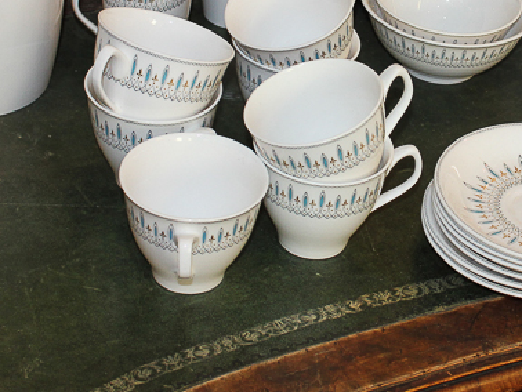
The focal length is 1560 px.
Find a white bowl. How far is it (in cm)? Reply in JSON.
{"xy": [445, 54], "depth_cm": 110.2}
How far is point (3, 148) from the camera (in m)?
1.048
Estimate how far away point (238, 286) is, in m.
0.963
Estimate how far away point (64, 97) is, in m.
1.100
